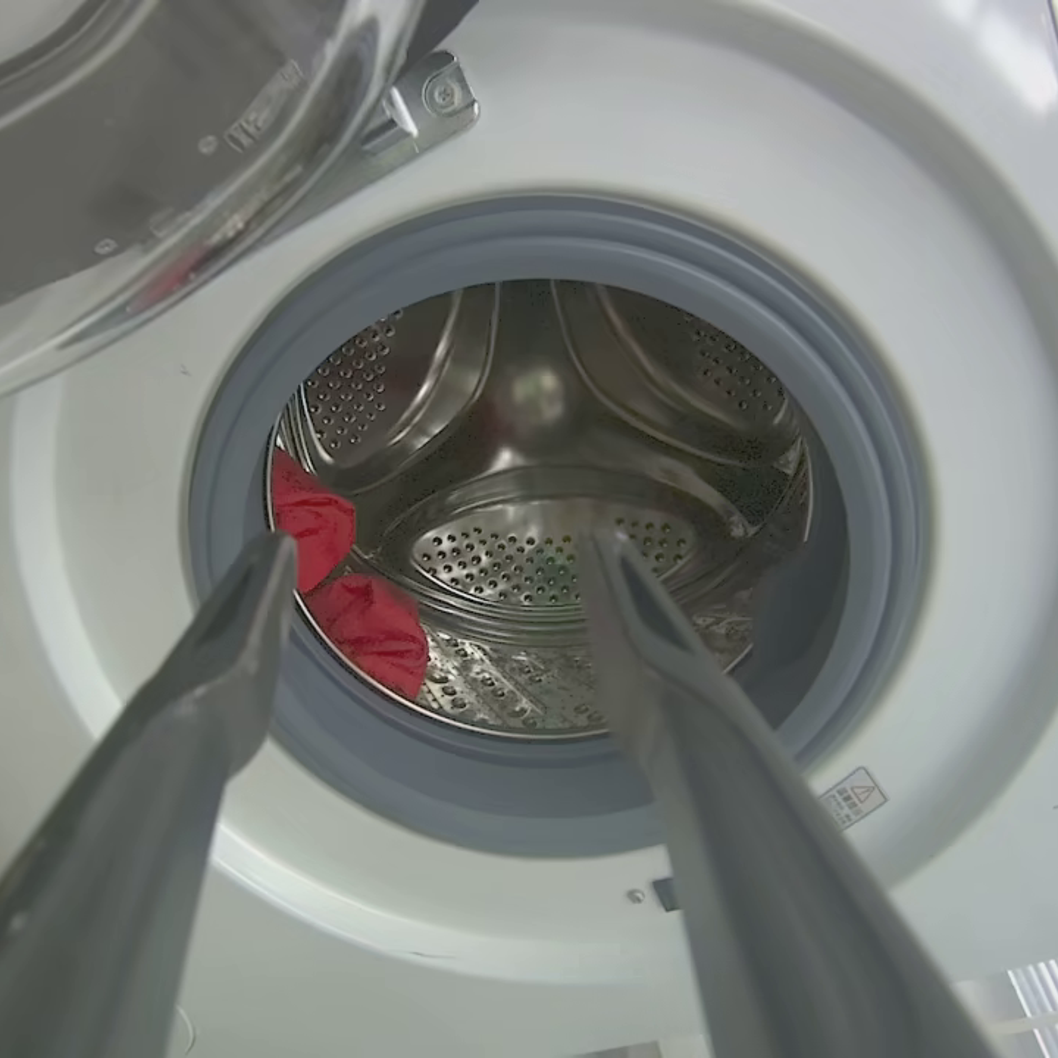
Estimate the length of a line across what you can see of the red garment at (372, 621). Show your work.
Physical size ~ 9.7 cm
Endpoints: (329, 583), (425, 669)
Size in pixels = sqrt((425 - 329)**2 + (669 - 583)**2) = 129 px
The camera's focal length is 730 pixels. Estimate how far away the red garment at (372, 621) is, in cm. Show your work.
Depth = focal length * physical size / size in pixels = 730 * 9.7 / 129 = 54.9 cm
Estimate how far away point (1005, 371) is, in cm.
28.3
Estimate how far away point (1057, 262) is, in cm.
25.6
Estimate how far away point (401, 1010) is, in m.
0.45
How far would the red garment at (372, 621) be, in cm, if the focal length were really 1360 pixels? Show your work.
Depth = focal length * physical size / size in pixels = 1360 * 9.7 / 129 = 102.3 cm
